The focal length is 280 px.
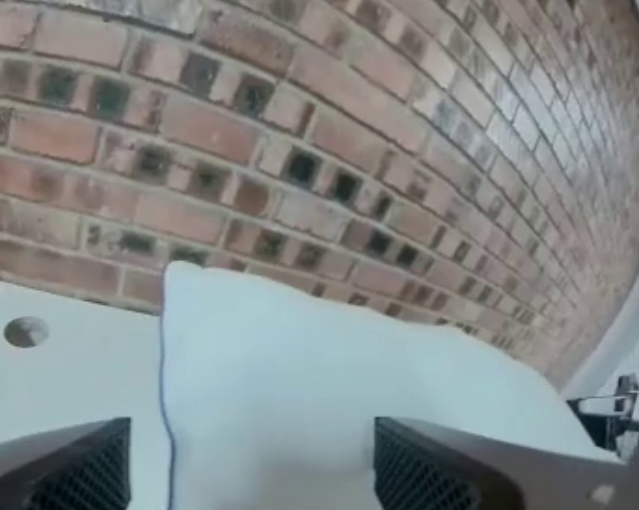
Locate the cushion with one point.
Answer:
(291,378)

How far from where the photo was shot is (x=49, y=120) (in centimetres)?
22.1

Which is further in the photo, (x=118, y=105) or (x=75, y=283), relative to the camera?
(x=75, y=283)

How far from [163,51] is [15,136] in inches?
8.14

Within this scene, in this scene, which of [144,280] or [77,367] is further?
[144,280]

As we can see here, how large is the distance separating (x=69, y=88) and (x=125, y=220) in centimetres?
17.9

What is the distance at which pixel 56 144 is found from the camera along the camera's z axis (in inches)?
9.27

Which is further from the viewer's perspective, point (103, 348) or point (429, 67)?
point (429, 67)

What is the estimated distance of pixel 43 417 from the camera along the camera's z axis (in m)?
0.157

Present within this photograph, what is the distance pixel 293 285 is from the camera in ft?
1.523

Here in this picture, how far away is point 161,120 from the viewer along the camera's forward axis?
287mm

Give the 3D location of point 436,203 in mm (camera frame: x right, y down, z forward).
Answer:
(215, -94, 520)

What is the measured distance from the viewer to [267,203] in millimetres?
388

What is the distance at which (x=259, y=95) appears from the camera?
327 mm

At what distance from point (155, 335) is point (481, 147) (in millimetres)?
646

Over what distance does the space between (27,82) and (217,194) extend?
0.279 m

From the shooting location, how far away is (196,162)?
325mm

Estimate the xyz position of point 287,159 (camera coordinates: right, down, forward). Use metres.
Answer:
(-0.039, -0.130, 0.375)
